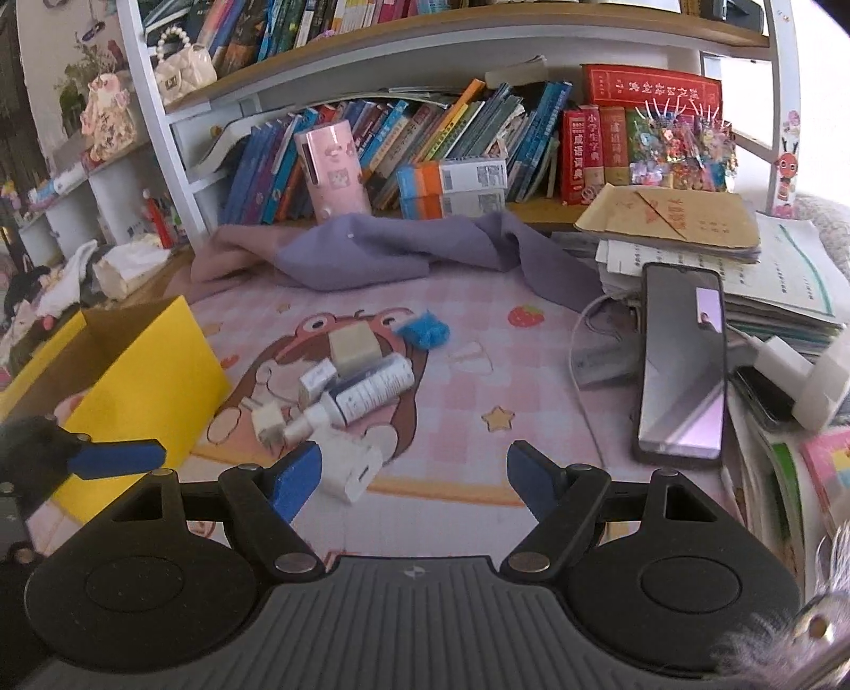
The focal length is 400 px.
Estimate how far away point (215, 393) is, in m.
0.364
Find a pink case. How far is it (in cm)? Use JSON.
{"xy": [332, 171], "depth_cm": 50.0}
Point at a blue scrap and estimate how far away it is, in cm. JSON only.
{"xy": [425, 328], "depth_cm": 37.3}
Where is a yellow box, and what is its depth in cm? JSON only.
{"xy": [143, 371], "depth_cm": 27.6}
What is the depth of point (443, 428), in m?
0.305
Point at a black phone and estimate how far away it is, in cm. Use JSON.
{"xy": [681, 360], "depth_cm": 24.7}
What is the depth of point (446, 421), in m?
0.309
